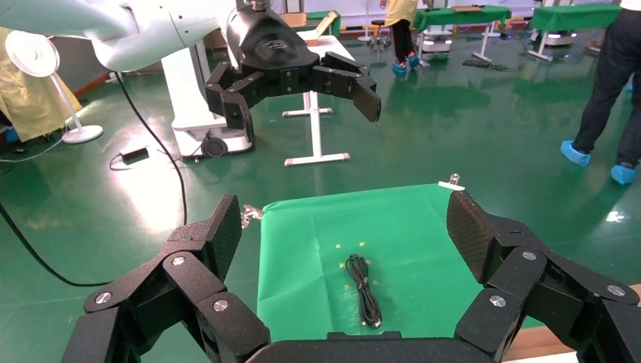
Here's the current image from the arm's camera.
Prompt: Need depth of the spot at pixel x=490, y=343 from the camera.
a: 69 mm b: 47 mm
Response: a

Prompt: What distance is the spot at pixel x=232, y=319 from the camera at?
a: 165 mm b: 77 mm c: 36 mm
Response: b

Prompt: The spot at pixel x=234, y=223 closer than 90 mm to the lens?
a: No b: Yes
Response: a

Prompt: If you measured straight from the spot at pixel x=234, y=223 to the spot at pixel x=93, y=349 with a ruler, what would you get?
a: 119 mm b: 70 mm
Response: b

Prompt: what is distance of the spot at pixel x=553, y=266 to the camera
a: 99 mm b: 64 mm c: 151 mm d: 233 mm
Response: a

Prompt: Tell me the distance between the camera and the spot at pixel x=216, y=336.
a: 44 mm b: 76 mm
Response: b

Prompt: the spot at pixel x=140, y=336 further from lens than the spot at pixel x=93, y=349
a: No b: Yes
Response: b

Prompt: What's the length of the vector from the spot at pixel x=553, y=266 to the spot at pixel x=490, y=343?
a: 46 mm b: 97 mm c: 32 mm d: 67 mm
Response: a

